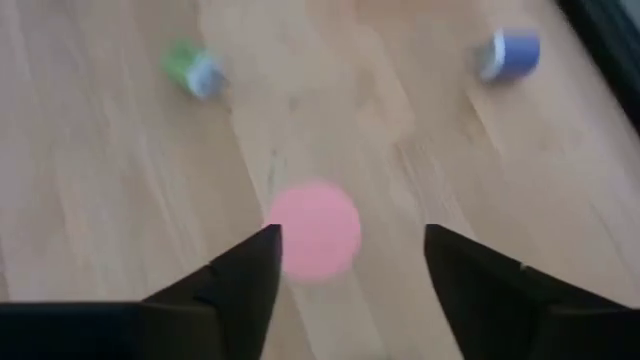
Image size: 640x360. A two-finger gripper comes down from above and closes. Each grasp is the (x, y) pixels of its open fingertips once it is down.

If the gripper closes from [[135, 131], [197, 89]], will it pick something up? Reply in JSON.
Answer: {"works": false, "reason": "finger_hits_object"}

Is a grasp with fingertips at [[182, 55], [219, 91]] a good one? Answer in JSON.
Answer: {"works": true}

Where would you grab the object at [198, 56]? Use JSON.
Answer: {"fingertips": [[165, 94], [227, 57]]}

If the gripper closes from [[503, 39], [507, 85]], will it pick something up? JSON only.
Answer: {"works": true}

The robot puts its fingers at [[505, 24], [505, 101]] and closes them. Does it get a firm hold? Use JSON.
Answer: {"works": true}

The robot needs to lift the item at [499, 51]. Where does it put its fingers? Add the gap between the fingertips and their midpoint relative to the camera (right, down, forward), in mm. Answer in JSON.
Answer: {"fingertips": [[478, 33], [537, 83]], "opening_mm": 60, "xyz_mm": [146, -99, 254]}

